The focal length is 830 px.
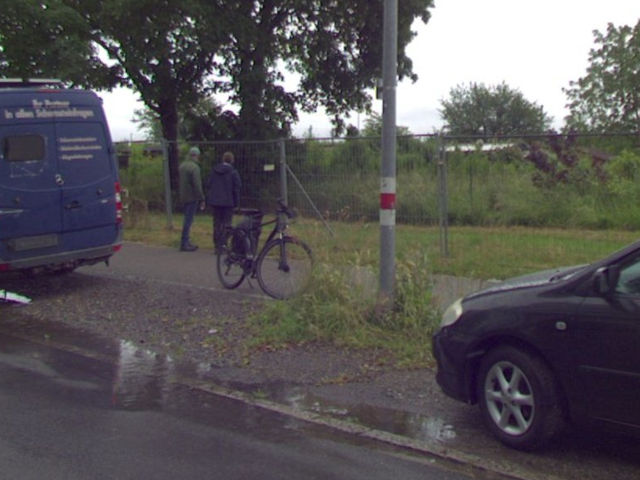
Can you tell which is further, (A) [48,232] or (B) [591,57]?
(B) [591,57]

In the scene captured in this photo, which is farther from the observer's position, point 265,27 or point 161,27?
point 265,27

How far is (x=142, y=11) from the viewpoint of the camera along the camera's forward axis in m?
21.4

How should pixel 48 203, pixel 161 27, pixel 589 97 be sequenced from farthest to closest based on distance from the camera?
pixel 589 97 → pixel 161 27 → pixel 48 203

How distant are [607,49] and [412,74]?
3913cm

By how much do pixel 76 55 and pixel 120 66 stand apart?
15.0ft

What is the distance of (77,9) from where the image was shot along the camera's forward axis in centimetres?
2583

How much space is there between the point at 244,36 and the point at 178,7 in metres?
1.95

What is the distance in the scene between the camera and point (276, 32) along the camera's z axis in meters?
26.4

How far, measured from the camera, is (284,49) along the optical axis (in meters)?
28.3

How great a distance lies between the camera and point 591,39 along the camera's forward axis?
6359cm

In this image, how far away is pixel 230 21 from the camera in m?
22.9

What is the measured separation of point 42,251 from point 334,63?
636 inches

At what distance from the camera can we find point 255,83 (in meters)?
23.0

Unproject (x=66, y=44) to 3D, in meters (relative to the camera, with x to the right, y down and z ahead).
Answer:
(-6.97, -5.25, 22.85)

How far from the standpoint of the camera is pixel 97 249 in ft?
36.5

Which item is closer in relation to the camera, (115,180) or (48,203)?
(48,203)

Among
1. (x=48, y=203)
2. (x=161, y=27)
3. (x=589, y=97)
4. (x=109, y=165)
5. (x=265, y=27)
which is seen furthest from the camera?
(x=589, y=97)

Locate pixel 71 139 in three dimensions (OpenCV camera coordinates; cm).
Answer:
(-318, -128, 1080)

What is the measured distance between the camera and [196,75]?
23792 millimetres

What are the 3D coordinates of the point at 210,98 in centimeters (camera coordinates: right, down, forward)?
(-307, -393, 2352)

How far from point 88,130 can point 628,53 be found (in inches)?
2342

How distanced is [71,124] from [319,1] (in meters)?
13.2
